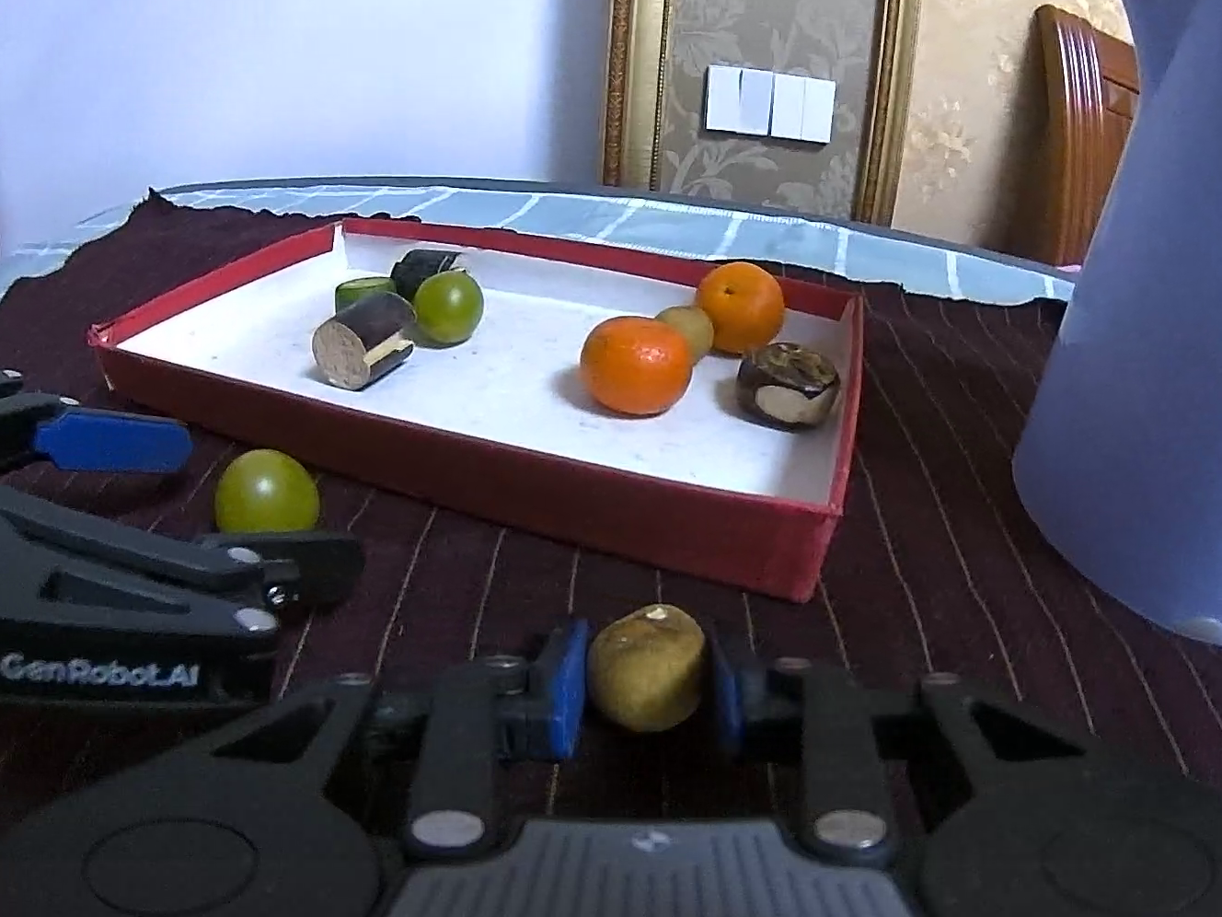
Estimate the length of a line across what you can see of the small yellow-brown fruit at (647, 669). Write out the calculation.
Real span ≈ 2.6 cm
Opposite edges: (647, 605), (647, 733)
Apparent span = 733 - 605 = 128 px
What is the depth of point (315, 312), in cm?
34.1
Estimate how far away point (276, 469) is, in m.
0.183
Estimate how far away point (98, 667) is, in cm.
7.8
